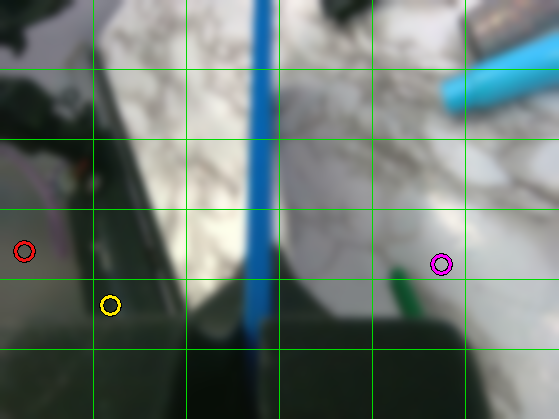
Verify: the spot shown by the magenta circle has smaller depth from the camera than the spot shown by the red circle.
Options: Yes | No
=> Yes
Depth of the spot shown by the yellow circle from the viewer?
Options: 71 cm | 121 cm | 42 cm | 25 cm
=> 42 cm
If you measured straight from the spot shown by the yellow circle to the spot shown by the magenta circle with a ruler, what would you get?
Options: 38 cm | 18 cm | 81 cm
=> 38 cm
